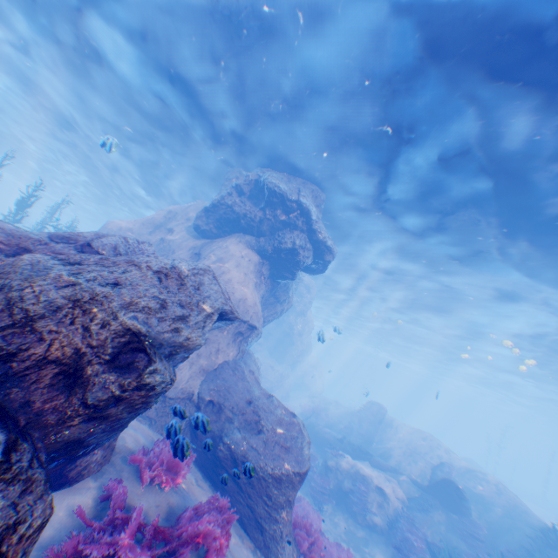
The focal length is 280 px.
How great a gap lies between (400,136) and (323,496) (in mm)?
16618

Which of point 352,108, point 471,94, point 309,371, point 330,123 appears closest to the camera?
point 471,94

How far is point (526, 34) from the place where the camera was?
20.4 feet

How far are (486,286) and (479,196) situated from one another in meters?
8.42

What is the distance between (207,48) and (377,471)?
66.9 feet

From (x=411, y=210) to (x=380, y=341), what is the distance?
3728cm

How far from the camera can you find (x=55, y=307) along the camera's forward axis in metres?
3.21

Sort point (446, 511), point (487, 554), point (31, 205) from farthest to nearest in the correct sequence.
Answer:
point (31, 205) → point (446, 511) → point (487, 554)

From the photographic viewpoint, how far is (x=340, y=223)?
661 inches

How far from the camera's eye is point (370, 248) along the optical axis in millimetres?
18094

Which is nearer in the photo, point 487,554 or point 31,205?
point 487,554

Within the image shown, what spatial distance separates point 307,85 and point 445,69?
4.12 m

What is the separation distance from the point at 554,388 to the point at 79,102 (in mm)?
50247

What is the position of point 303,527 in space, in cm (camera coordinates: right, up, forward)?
(68, -676, 758)

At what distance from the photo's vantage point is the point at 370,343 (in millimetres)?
51906

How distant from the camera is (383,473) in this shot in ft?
51.2

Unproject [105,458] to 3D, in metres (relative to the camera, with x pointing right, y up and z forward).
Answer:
(-3.18, -3.27, 5.09)

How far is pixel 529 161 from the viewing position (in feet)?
28.9

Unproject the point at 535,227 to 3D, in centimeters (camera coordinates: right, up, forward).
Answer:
(1030, 205, 1119)

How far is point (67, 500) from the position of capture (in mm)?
4203

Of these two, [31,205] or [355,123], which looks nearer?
[355,123]

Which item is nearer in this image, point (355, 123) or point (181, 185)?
point (355, 123)

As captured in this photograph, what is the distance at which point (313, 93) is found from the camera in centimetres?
960
